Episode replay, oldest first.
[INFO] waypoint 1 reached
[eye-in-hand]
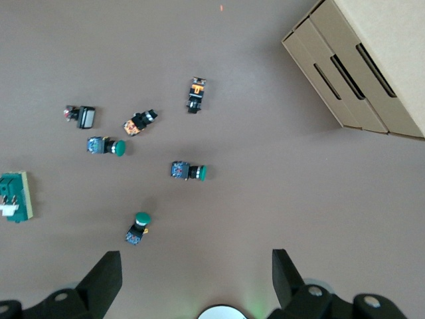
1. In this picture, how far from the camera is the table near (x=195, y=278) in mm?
683 mm
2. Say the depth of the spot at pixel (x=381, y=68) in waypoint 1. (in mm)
329 mm
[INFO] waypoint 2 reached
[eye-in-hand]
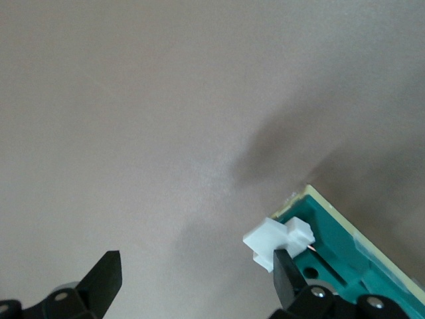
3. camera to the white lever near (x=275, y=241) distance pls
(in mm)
149 mm
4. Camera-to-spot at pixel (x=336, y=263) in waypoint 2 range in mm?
141 mm
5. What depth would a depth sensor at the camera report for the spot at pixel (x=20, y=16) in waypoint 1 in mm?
554 mm
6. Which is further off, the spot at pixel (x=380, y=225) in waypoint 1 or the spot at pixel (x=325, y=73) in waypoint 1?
The spot at pixel (x=380, y=225) in waypoint 1
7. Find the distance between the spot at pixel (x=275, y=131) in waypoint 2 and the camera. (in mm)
179 mm
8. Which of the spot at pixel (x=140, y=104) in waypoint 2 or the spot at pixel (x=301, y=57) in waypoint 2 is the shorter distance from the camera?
The spot at pixel (x=301, y=57) in waypoint 2
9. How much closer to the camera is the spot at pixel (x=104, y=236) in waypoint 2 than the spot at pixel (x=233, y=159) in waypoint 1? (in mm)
323 mm
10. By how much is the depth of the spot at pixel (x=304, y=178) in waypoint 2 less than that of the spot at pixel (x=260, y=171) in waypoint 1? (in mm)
441 mm
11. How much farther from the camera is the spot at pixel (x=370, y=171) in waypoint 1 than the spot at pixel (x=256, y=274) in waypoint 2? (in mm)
397 mm
